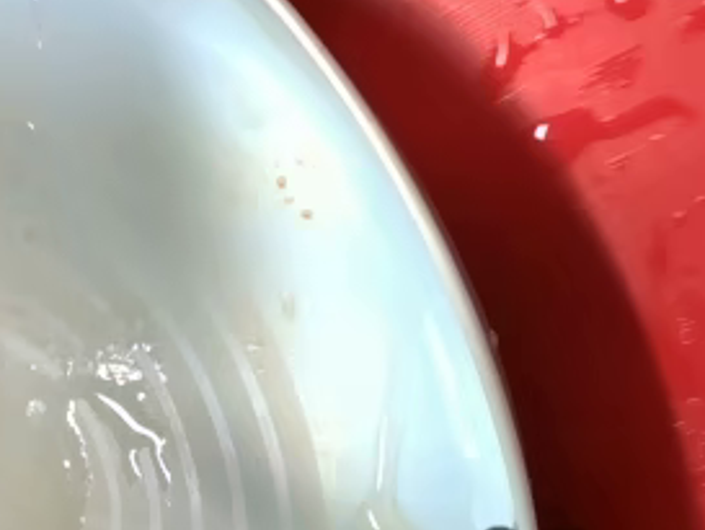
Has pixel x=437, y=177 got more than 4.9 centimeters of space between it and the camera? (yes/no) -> Yes
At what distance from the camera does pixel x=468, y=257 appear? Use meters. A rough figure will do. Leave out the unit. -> 0.10
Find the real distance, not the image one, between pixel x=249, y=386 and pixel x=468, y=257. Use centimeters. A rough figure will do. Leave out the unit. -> 3
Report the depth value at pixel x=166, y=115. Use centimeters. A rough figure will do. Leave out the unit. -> 11
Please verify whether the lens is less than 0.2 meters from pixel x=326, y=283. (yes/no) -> Yes
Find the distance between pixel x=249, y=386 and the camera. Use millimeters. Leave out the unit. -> 113
